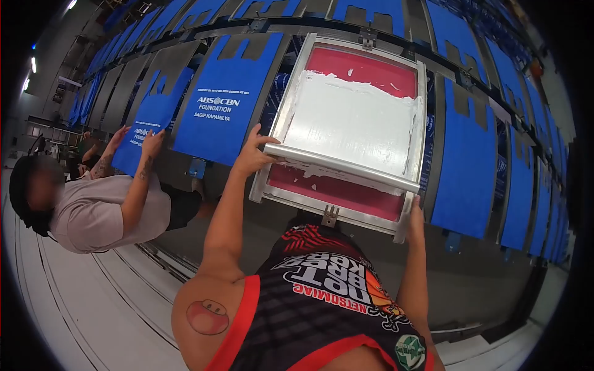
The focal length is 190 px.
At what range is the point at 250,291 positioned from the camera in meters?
0.19

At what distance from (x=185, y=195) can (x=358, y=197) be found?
1.09 m

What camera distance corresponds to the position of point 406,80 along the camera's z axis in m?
0.53

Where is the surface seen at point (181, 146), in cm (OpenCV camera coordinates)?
(-44.9, -16.2, 67.2)

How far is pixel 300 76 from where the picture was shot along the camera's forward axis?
0.56 metres

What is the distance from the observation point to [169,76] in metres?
0.71

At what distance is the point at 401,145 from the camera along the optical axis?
517 mm

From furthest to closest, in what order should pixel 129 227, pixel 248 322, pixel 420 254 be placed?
pixel 129 227, pixel 420 254, pixel 248 322

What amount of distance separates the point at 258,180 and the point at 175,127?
0.48m

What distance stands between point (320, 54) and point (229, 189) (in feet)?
1.89

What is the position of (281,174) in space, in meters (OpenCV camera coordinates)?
(-0.029, -0.034, 0.571)

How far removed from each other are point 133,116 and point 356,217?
123.2 cm

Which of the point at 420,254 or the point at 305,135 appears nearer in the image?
the point at 420,254

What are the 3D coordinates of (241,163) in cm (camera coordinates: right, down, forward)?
(-11.8, -5.3, 44.0)

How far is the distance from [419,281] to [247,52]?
97.6cm

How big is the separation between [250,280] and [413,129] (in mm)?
606

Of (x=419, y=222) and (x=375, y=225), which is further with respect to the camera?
(x=375, y=225)

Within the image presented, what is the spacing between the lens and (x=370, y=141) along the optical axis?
21.22 inches

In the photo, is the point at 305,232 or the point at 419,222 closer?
the point at 419,222

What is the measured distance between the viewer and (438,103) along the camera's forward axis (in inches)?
19.91

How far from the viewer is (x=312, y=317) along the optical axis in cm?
17.0

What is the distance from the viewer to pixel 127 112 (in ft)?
2.60

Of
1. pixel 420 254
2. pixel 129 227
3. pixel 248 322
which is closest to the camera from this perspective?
pixel 248 322
